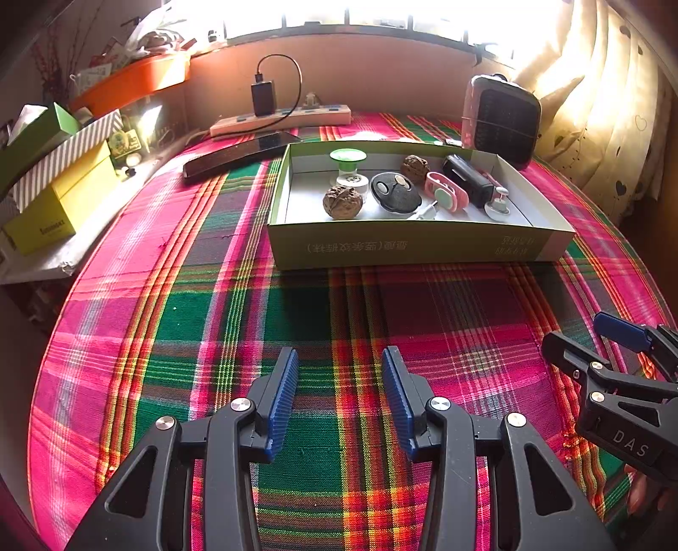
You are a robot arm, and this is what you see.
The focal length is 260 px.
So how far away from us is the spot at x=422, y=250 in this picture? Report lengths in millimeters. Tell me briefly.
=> The range from the camera to the spot at x=422, y=250 is 155 mm.
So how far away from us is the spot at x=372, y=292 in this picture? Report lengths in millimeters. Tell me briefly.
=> The range from the camera to the spot at x=372, y=292 is 154 mm.
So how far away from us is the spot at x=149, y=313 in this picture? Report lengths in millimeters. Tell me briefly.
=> The range from the camera to the spot at x=149, y=313 is 144 mm.
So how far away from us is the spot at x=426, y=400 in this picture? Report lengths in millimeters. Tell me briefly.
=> The range from the camera to the spot at x=426, y=400 is 79 mm.
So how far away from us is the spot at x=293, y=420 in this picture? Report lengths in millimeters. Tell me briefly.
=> The range from the camera to the spot at x=293, y=420 is 108 mm.
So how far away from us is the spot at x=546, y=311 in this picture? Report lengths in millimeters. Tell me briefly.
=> The range from the camera to the spot at x=546, y=311 is 142 mm.
